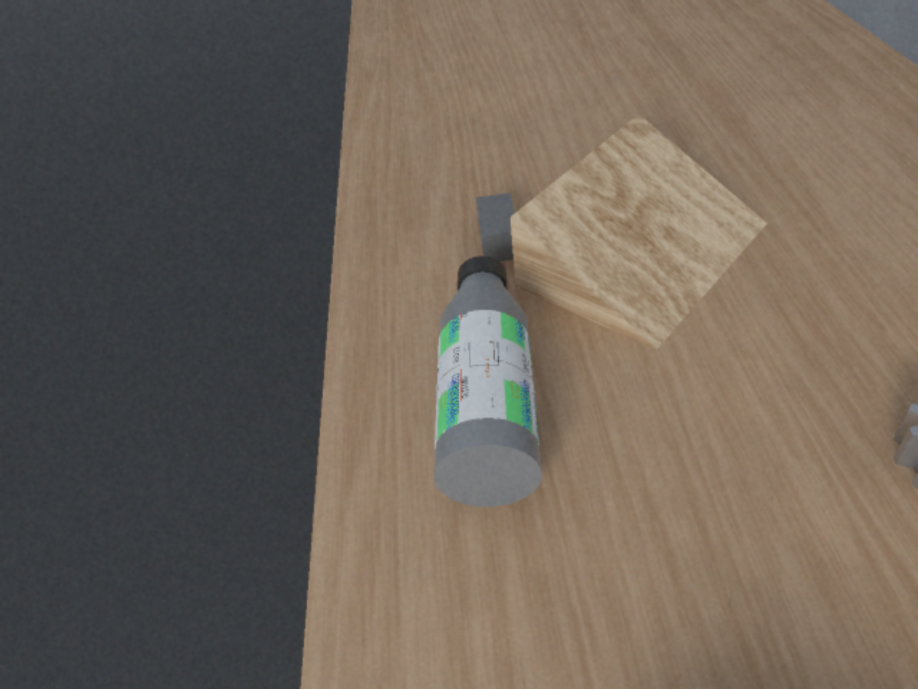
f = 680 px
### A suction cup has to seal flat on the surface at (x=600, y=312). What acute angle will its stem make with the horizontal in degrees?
1

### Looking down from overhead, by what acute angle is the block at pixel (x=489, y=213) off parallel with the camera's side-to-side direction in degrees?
87

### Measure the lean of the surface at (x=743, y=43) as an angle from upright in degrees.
90

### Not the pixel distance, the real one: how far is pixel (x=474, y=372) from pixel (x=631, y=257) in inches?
6

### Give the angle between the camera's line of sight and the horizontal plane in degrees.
44

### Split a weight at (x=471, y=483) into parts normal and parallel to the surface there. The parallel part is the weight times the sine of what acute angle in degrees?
90

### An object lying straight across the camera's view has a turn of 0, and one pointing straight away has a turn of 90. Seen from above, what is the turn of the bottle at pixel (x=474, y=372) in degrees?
90

